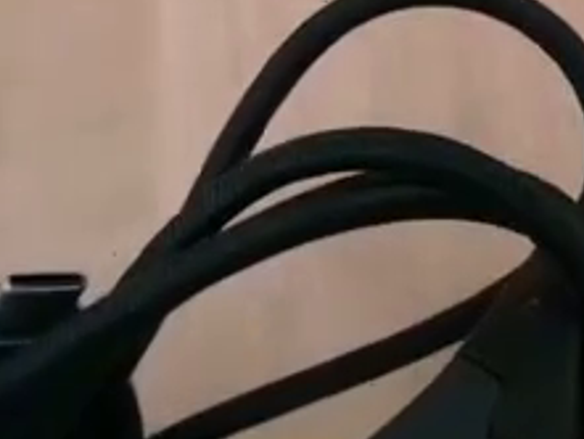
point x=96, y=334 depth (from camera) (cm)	10.3
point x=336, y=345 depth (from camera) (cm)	16.2
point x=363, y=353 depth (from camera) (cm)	15.8
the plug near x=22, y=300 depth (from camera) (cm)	10.6
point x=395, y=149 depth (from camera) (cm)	9.3
